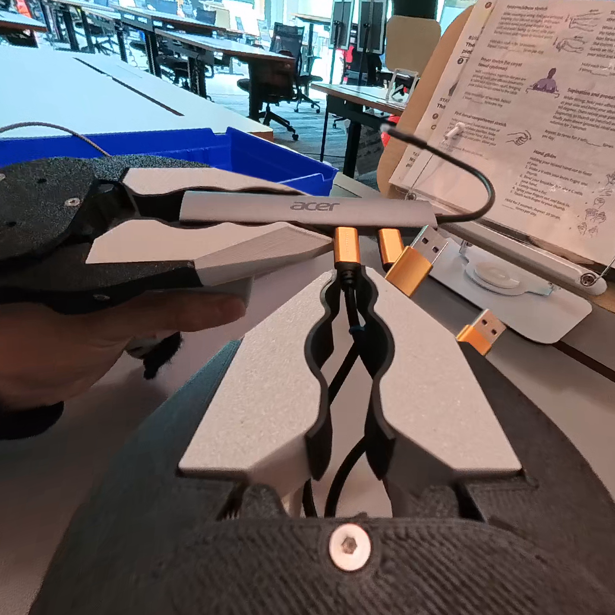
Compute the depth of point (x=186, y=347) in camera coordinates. The depth is 318 millimetres.
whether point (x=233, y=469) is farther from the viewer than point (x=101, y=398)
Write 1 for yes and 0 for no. 0
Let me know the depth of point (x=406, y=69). Its depth is about 1742 millimetres.
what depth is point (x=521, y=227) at Roughly 309 millimetres from the viewpoint.
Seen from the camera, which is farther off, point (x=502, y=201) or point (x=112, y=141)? The farther one is point (x=112, y=141).
